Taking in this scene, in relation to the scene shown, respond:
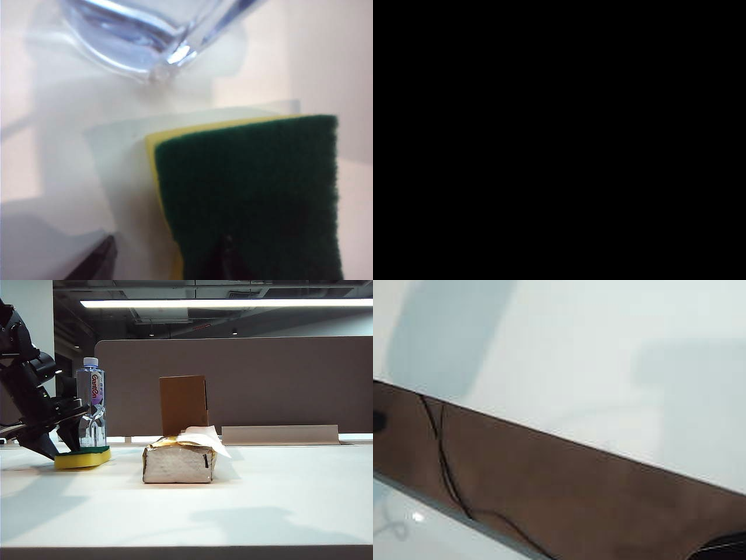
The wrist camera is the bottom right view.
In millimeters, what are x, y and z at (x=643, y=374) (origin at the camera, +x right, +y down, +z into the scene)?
(51, -28, 391)

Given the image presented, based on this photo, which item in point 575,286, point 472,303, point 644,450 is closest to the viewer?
point 644,450

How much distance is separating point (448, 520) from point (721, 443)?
0.787 feet

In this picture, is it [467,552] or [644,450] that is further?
[467,552]

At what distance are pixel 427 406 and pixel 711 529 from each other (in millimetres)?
929

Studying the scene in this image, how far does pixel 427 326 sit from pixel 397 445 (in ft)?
4.617

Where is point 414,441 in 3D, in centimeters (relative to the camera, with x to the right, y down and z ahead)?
(-41.4, 6.2, 183.9)

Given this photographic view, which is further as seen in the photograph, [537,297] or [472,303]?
[472,303]

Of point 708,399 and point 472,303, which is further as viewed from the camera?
point 472,303

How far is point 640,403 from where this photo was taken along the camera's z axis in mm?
390

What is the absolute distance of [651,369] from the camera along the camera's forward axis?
0.387 m

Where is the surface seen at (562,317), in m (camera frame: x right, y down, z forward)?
(0.002, -0.071, 0.439)

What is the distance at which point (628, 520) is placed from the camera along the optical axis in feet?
4.356

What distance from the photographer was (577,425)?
42.0 centimetres

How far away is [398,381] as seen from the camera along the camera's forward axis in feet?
1.824

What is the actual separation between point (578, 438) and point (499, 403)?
81 mm

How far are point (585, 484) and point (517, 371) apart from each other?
0.968 m

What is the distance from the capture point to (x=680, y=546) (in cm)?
124.8

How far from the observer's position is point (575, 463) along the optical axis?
1436 mm

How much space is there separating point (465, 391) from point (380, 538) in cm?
15.5

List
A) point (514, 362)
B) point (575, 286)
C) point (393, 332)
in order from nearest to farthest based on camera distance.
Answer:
point (575, 286) → point (514, 362) → point (393, 332)

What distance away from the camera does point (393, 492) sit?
0.551 m

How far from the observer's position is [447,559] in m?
0.494
